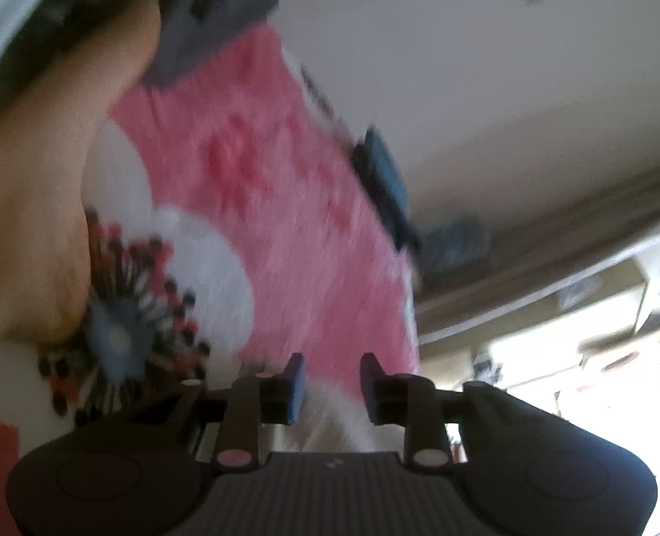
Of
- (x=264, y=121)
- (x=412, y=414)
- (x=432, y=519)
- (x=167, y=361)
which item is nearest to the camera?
(x=432, y=519)

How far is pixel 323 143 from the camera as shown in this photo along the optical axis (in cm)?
49.1

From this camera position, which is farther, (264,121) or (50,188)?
(264,121)

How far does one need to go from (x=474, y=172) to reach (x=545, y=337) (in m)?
1.02

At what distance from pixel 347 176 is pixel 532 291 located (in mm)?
1300

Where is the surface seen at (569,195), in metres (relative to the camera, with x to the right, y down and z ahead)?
(1.312, -0.416, 1.463)

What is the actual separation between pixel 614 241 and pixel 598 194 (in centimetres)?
38.5

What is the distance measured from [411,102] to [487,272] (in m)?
0.88

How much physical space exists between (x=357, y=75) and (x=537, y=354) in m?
1.83

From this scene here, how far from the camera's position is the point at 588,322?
1512 millimetres

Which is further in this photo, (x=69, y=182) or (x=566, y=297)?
(x=566, y=297)

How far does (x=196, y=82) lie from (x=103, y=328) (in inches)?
8.73

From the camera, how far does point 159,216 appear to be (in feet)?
0.56

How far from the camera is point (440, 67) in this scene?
1168mm

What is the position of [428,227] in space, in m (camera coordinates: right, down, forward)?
(0.514, -0.215, 1.690)

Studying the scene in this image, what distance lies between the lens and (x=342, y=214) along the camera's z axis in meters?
0.44

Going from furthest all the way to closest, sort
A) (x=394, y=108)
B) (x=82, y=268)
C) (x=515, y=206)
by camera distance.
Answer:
(x=515, y=206), (x=394, y=108), (x=82, y=268)

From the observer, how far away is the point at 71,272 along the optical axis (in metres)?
0.10

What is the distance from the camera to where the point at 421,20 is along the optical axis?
3.403ft

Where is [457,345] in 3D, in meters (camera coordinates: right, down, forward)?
(0.718, 0.429, 1.740)

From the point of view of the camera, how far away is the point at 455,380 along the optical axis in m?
1.87

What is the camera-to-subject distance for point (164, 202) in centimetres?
17.8
